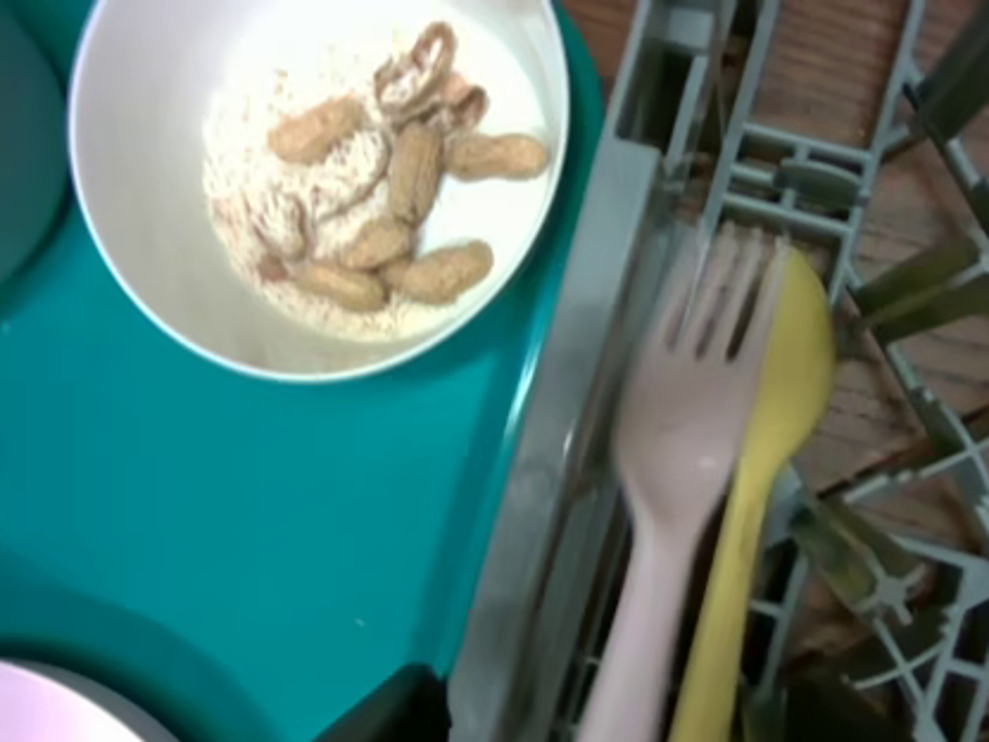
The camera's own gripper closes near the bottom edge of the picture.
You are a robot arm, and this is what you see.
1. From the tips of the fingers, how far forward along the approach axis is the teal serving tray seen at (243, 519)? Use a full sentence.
For the fingertips to be even with the teal serving tray seen at (243, 519), the arm must advance 12.2 centimeters.
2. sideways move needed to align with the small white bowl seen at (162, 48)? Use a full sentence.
The horizontal offset in the image from the tool tip to the small white bowl seen at (162, 48) is 11.4 centimeters left.
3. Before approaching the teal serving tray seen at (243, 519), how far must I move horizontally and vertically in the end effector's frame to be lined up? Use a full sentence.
It's 11.0 centimeters left and 4.8 centimeters down in the gripper's frame.
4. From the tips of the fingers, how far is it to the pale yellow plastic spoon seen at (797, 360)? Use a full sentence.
The Euclidean distance from the gripper fingertips to the pale yellow plastic spoon seen at (797, 360) is 10.4 centimeters.
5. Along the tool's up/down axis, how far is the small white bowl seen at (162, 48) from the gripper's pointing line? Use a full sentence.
To line the gripper up with the small white bowl seen at (162, 48) in its own frame, it must move 7.7 centimeters up.
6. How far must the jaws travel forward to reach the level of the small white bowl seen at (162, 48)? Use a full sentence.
The small white bowl seen at (162, 48) lies ahead of the gripper tips, along the gripper axis, by 14.1 centimeters.
